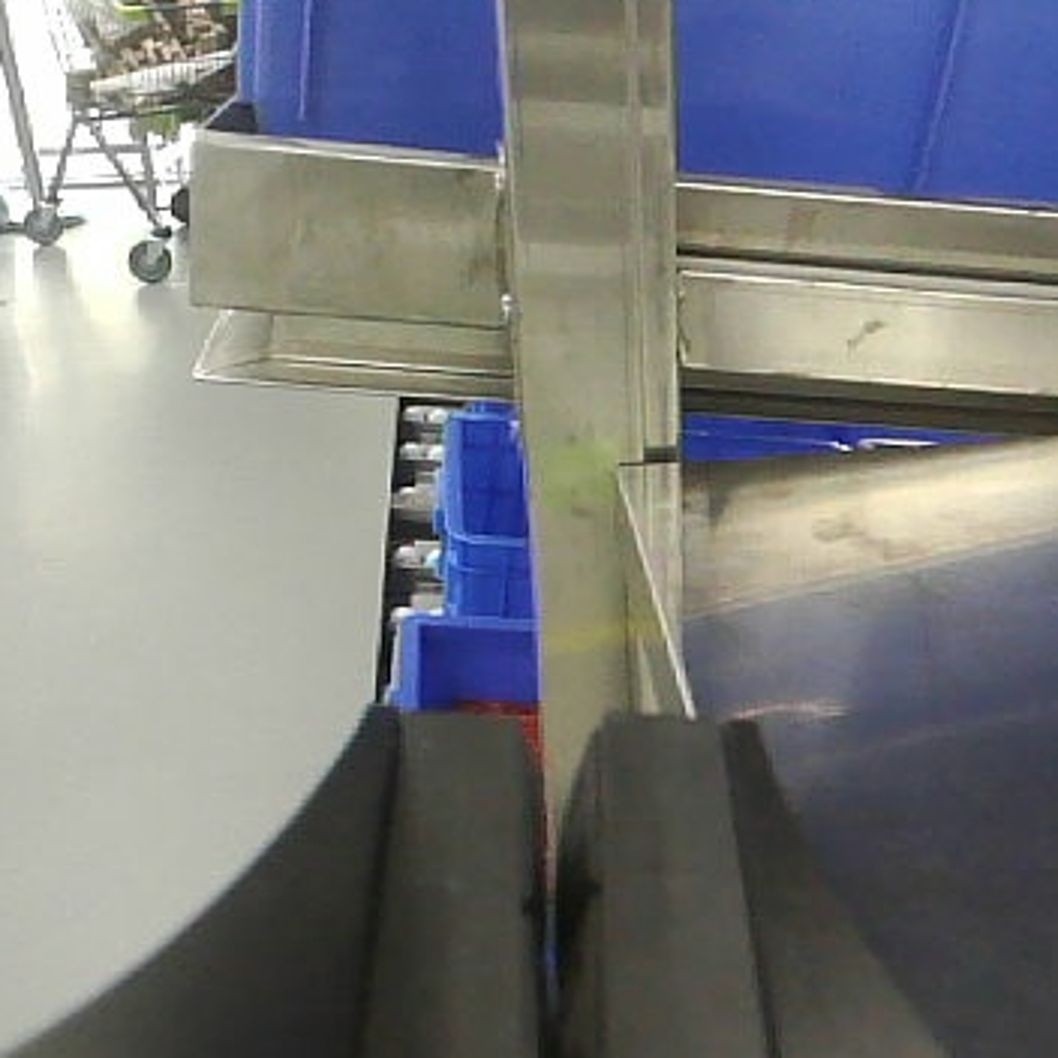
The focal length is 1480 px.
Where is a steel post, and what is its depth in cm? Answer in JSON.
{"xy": [584, 287], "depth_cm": 54.6}
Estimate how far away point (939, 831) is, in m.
0.34
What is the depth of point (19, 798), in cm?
168.6
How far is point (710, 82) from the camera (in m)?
0.65
